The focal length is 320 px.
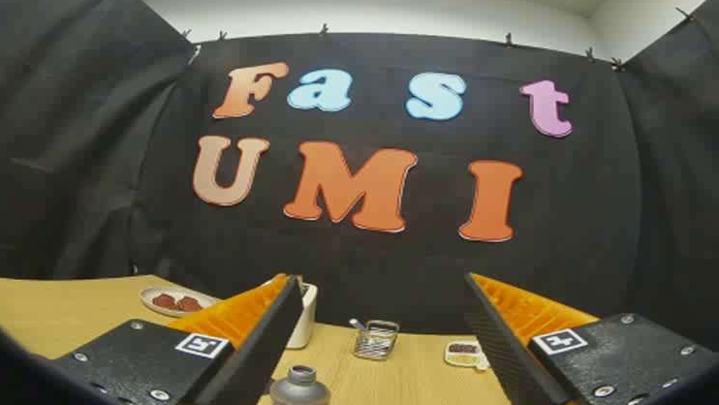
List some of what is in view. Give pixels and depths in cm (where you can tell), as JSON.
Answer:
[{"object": "wire basket", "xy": [375, 340]}, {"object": "wooden table", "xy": [34, 308]}, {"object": "white cup", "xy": [307, 318]}, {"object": "small grey bottle", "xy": [299, 399]}, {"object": "white plate", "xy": [174, 301], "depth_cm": 75.6}]

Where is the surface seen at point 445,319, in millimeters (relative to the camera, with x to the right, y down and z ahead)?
(248, 405, 864)

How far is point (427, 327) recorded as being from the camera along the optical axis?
868 millimetres

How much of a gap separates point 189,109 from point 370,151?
0.746m

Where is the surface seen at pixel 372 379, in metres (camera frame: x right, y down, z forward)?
(0.022, 0.434, 0.575)

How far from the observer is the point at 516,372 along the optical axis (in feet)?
0.247

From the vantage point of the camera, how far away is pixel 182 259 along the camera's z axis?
3.242ft

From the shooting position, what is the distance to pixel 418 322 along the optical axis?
2.866ft

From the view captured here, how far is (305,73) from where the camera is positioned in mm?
1030

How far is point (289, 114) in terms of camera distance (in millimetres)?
1008

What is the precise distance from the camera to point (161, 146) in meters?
0.987

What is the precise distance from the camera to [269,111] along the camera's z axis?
3.341 ft

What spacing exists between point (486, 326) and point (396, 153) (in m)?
0.867

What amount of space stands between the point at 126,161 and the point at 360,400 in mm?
1101

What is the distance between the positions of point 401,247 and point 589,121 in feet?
2.739
